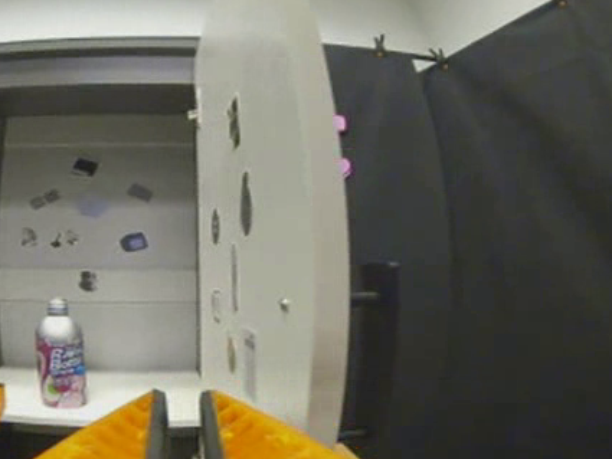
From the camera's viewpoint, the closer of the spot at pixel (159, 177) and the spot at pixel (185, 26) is the spot at pixel (159, 177).
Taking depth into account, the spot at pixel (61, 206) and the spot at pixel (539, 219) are 115.3 centimetres apart.
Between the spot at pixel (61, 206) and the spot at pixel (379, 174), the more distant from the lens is the spot at pixel (379, 174).
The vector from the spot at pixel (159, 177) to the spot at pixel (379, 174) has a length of 58.6 centimetres.
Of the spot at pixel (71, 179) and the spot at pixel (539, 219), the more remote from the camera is the spot at pixel (539, 219).
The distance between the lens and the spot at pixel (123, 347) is 80.1 centimetres.
